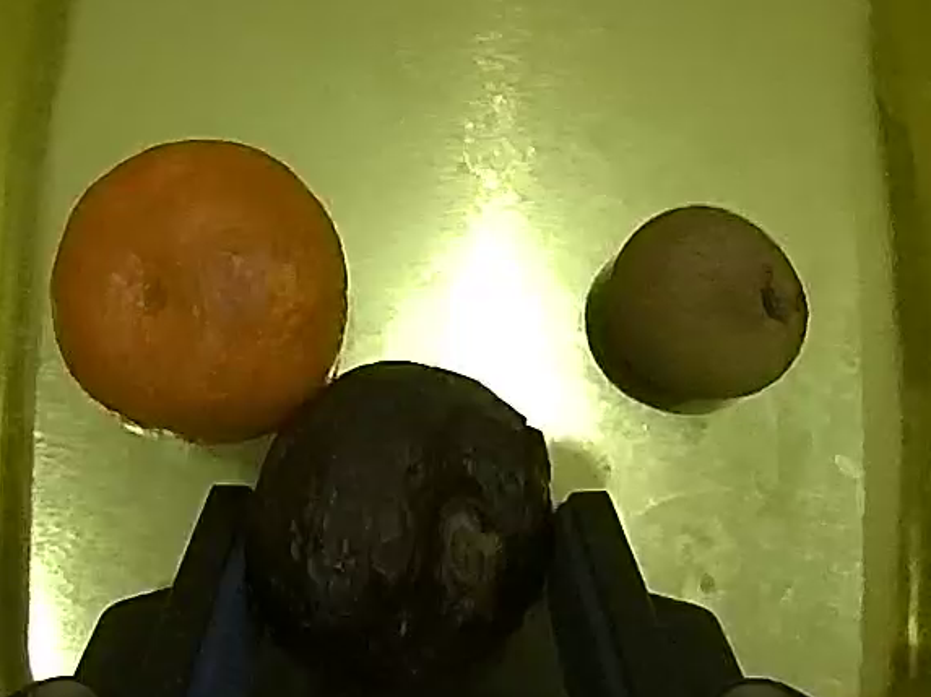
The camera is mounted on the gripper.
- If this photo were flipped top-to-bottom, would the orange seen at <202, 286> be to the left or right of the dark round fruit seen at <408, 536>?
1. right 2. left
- 2.
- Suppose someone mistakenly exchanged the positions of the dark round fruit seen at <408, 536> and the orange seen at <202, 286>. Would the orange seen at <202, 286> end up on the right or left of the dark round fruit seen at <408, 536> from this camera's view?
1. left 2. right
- 2.
